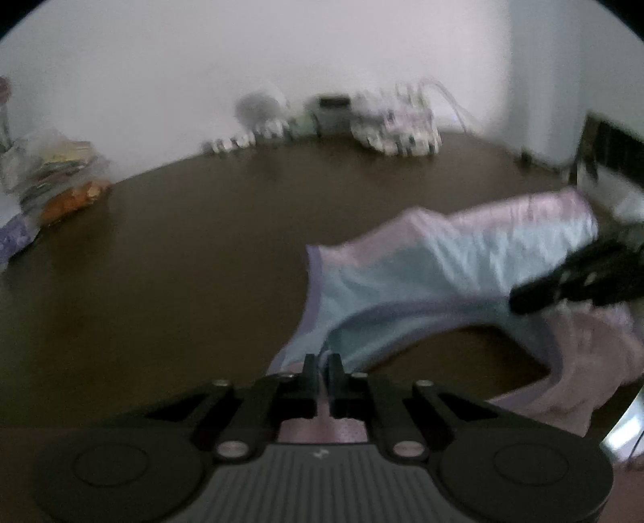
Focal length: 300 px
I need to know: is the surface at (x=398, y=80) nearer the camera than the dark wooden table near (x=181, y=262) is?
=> no
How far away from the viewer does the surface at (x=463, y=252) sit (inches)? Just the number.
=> 10.8
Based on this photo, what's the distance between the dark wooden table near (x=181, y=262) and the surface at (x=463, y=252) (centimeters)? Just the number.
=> 29.8
